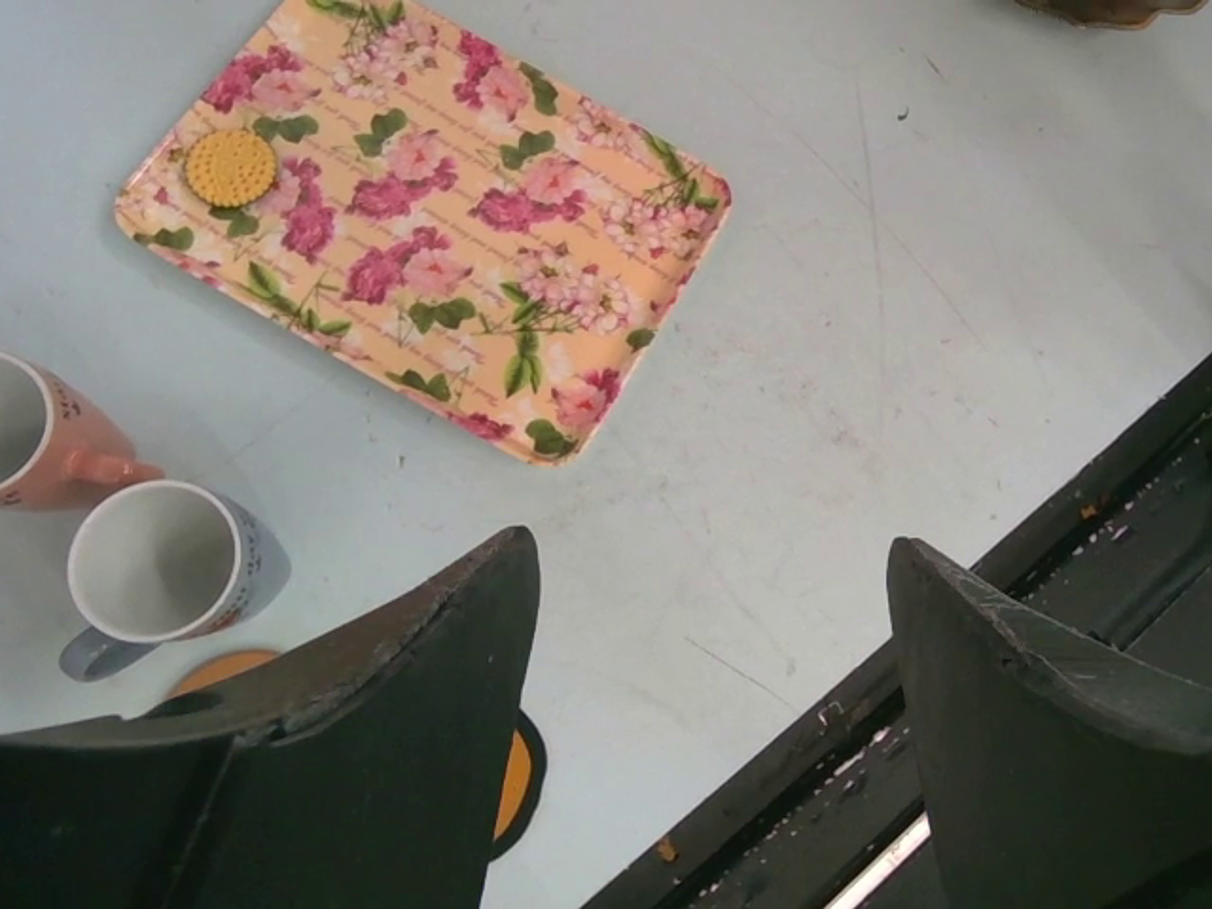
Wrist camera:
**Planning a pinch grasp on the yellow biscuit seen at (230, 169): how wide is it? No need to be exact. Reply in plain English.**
The yellow biscuit seen at (230, 169) is approximately 49 mm in width.

